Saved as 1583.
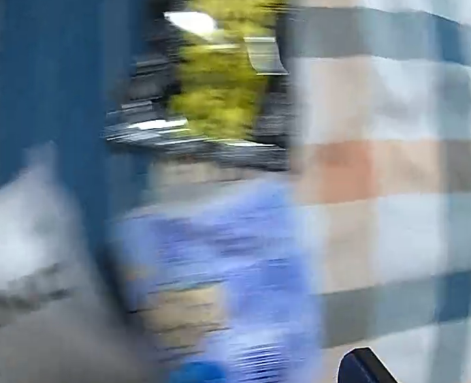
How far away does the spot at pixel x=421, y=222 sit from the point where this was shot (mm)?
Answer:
197 millimetres
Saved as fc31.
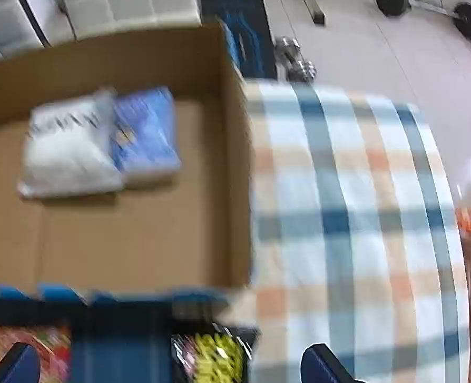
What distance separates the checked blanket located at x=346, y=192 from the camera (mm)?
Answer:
342 millimetres
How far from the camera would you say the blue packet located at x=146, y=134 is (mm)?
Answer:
303 millimetres
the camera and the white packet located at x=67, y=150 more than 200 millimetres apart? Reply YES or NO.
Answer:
YES
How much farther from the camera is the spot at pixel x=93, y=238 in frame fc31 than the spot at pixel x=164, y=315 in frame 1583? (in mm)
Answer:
170 millimetres
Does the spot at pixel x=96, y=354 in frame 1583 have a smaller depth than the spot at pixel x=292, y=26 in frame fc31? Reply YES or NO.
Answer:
YES
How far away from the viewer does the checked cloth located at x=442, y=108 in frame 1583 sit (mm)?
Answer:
201 millimetres
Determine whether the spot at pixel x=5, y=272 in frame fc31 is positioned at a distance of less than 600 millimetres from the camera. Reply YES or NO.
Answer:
YES
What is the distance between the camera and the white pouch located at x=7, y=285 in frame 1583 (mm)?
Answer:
121 millimetres
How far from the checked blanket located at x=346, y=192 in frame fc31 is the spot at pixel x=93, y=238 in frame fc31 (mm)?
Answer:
269 millimetres
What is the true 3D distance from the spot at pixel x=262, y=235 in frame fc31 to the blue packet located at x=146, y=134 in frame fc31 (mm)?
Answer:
149 millimetres
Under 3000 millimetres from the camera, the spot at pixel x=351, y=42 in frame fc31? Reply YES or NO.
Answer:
YES
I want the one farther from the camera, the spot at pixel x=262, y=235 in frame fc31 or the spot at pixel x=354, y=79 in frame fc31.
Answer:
the spot at pixel x=354, y=79 in frame fc31
